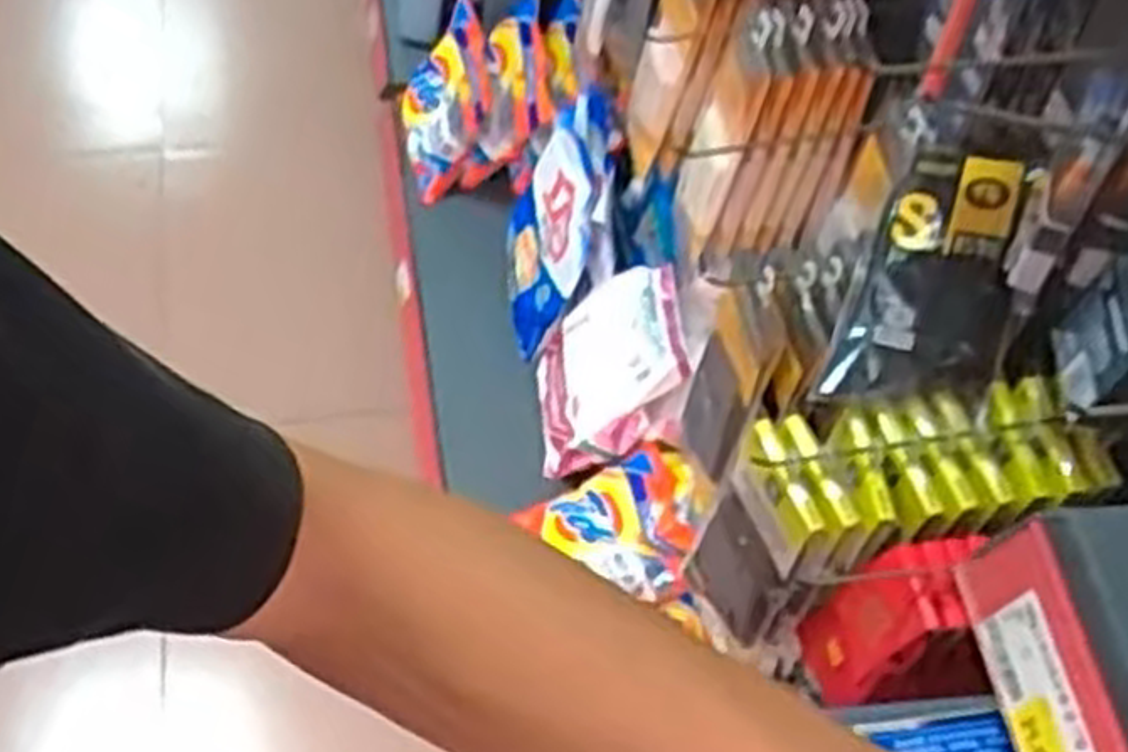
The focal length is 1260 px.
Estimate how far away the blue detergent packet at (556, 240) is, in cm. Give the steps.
Endpoints: (594, 86), (532, 360)
Physical size: about 33.3 cm
Apparent size = sqrt((594 - 532)^2 + (360 - 86)^2) = 281 px
Distance = focal length * physical size / apparent size = 1260 * 33.3 / 281 = 149.3 cm
